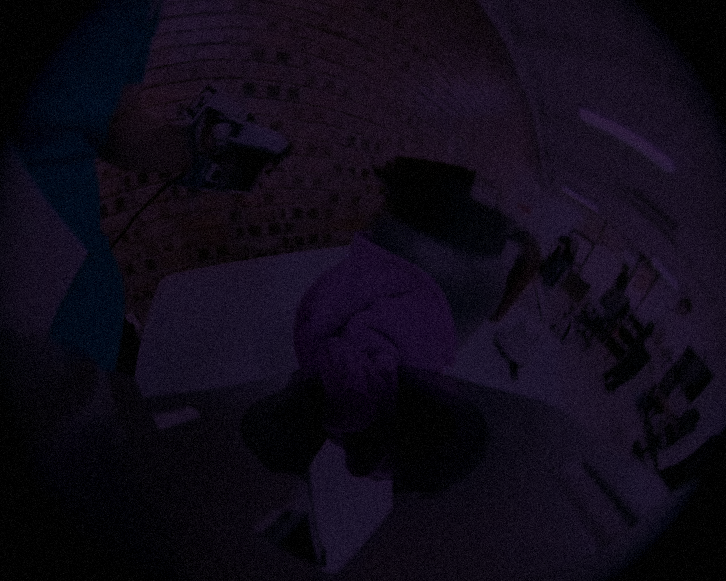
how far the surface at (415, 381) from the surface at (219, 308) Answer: roughly 28.6 centimeters
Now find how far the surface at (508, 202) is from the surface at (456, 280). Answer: roughly 164.5 centimeters
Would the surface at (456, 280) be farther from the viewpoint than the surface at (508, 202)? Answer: no
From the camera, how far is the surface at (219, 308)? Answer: roughly 21.8 centimeters
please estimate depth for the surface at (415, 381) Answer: roughly 7.2 centimeters
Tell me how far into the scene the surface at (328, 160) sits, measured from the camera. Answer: roughly 56.2 centimeters
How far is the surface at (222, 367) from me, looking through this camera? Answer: roughly 15.7 centimeters
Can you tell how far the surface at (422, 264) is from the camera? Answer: roughly 10.2 centimeters
